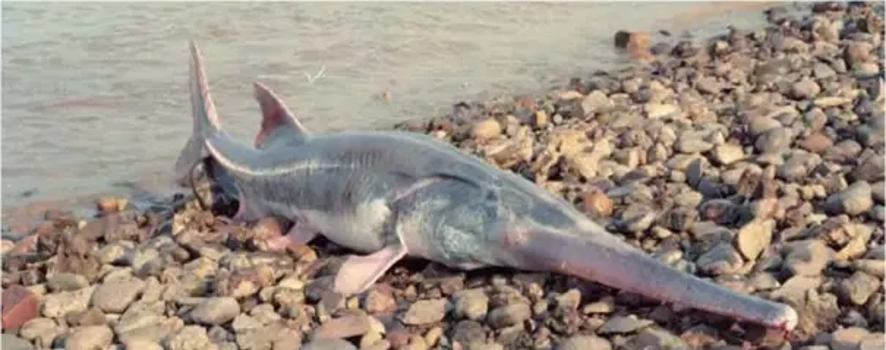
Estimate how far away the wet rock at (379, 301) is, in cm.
546.5
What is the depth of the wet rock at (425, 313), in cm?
523.4
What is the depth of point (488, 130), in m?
9.016
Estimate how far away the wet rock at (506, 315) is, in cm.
507.8
